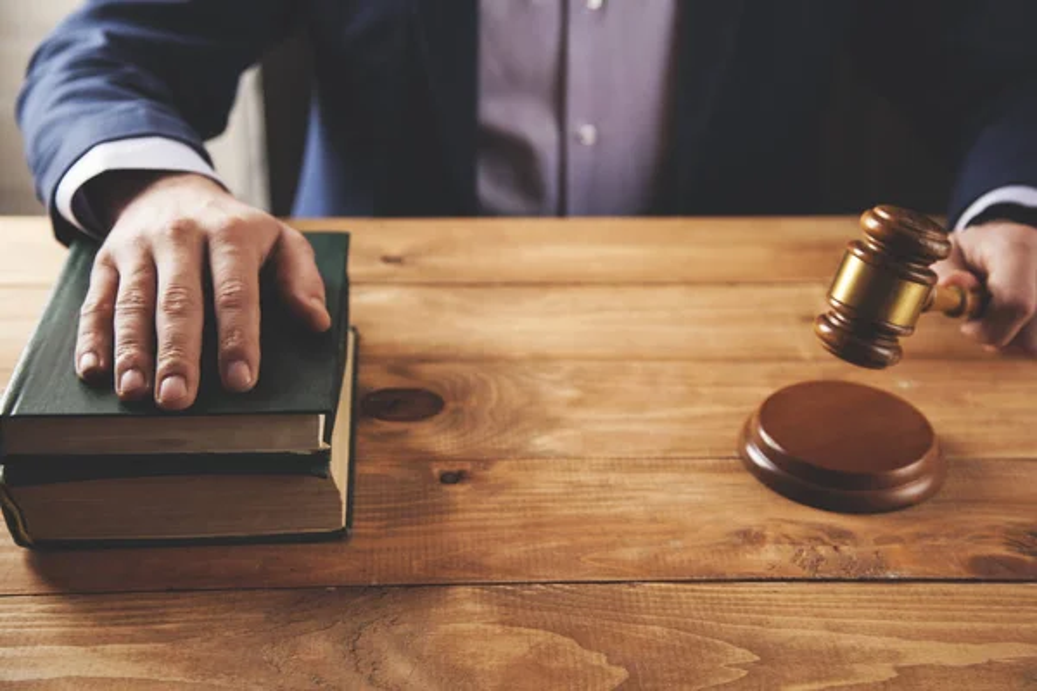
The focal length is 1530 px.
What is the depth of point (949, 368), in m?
0.84
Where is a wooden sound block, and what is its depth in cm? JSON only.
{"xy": [844, 448], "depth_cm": 74.5}
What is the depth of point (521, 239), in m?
0.99
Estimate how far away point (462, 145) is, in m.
1.13
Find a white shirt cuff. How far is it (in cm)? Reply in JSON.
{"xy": [127, 163], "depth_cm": 86.0}
